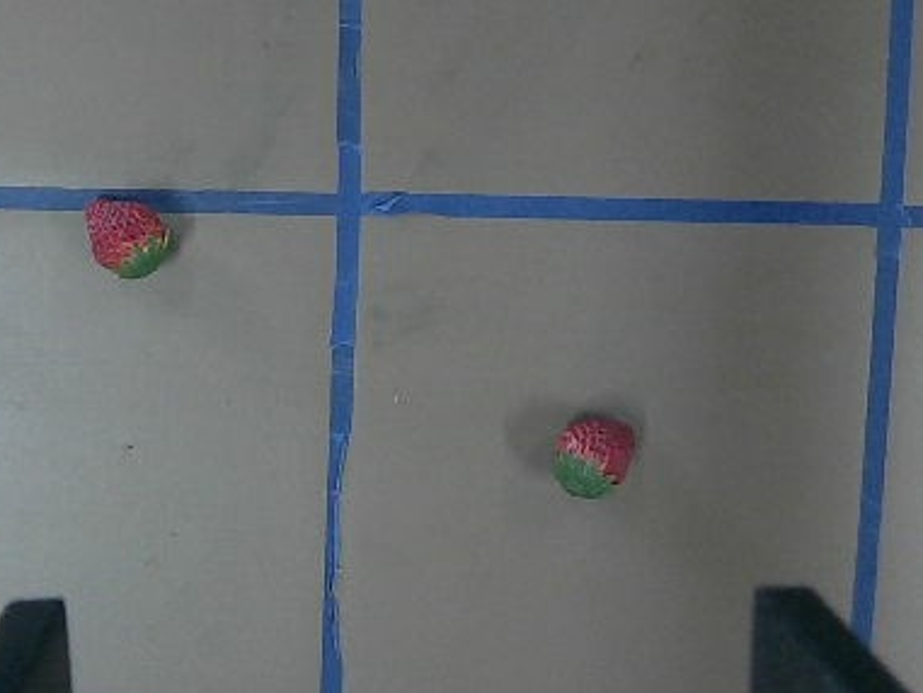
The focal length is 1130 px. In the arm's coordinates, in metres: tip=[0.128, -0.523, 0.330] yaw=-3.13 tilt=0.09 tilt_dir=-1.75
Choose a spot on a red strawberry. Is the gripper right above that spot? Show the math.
Red strawberry: at (129, 236)
Going straight down, the gripper lands at: (342, 339)
Gap right in the image ≈ -0.086 m
Gap up in the image ≈ 0.048 m
Image right, in the arm's axes = (cos(yaw), sin(yaw)) = (cos(-3.13), sin(-3.13)) = (-1.000, -0.012)
Image up, in the arm's axes = (-sin(yaw), cos(yaw)) = (0.012, -1.000)
Move = gap right × image right + gap up × image up = -0.086 × (-1.000, -0.012) + 0.048 × (0.012, -1.000) = (0.087, -0.047) m
New position = tip + move = (0.128, -0.523) + (0.087, -0.047) = (0.215, -0.570) m
Length of the move = √(0.087² + (-0.047)²) = 0.099 m
Lined up (within 0.02 m)? 0.099 ≥ 0.02, so no
